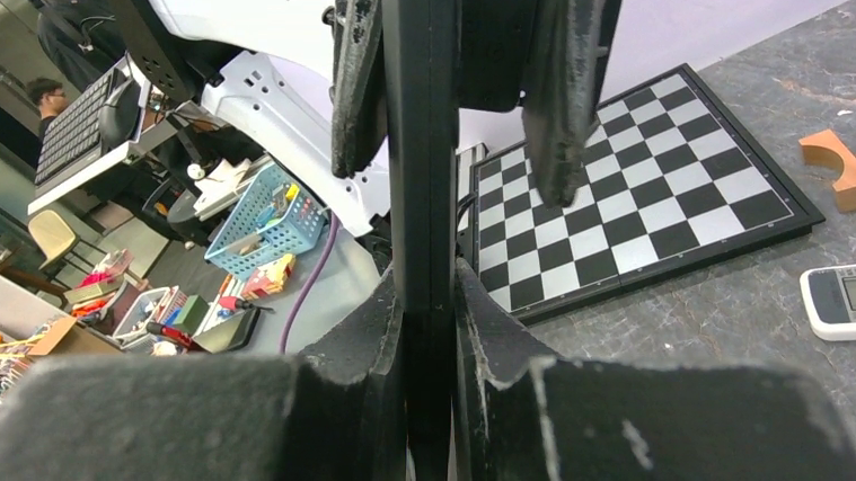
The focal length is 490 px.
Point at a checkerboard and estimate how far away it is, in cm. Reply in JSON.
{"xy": [686, 202], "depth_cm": 45.2}
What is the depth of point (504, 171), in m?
0.663
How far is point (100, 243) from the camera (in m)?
5.085
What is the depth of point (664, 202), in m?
0.466
